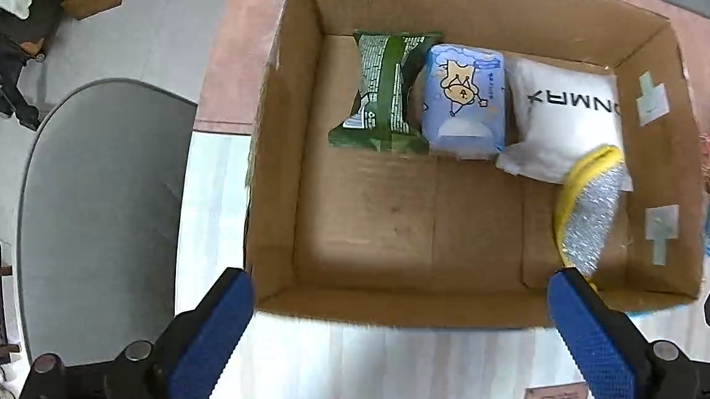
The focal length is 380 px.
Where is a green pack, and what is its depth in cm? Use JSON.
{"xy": [388, 91], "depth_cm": 29.0}
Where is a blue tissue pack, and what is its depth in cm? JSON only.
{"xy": [465, 106], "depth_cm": 31.6}
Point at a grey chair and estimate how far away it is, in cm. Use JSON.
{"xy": [100, 212], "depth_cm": 26.2}
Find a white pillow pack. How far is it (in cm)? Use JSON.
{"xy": [567, 113], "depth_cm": 29.0}
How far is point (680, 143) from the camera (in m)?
0.264
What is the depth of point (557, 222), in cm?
29.3
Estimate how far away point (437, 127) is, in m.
0.312
